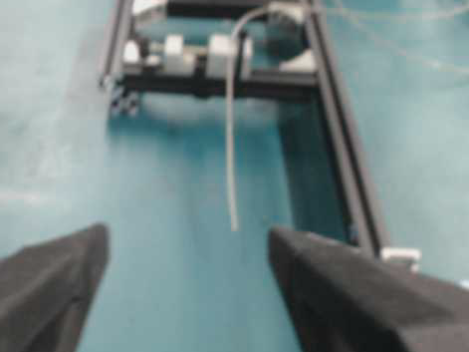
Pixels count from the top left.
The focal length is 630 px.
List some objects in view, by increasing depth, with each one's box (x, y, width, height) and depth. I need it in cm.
- white cable clamp: [206, 34, 48, 45]; 47.5 cm
- white cable clamp: [163, 34, 33, 42]; 48.0 cm
- white cable clamp: [122, 40, 19, 26]; 49.4 cm
- white cable clamp: [279, 49, 39, 25]; 50.1 cm
- white cable clamp: [268, 1, 38, 28]; 55.4 cm

